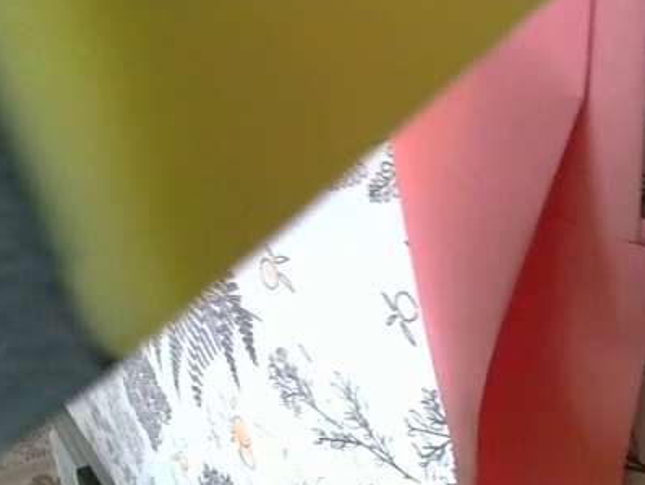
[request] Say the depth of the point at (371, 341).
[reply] 12.4 cm.
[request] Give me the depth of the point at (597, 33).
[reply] 6.9 cm.
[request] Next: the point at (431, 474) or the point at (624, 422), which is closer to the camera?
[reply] The point at (624, 422).
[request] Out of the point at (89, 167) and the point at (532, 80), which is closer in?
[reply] The point at (89, 167).
